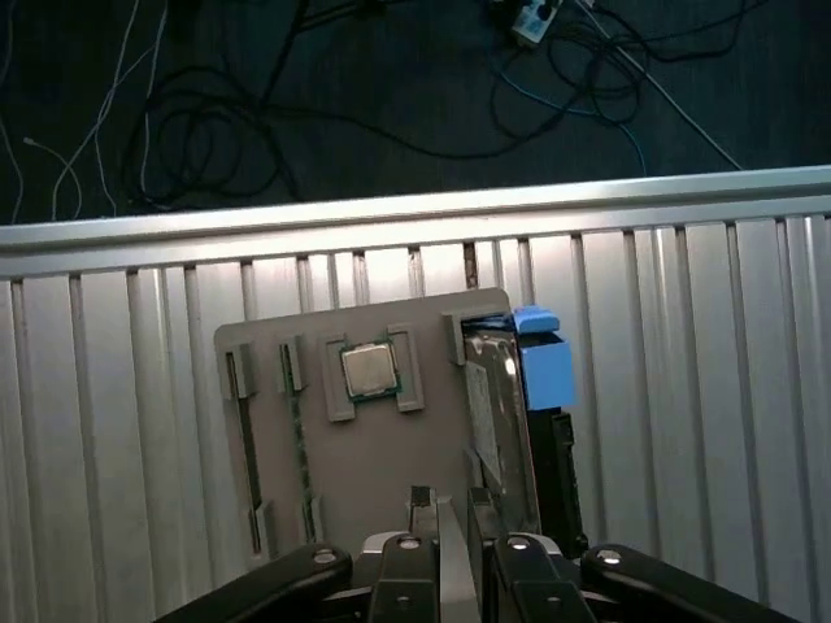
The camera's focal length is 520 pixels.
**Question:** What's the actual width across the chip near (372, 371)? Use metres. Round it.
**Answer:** ~0.03 metres

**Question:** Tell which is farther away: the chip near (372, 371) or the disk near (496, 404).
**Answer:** the chip

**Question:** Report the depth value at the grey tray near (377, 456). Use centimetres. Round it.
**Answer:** ~36 centimetres

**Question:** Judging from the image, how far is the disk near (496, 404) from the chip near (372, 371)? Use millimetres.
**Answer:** ~122 millimetres

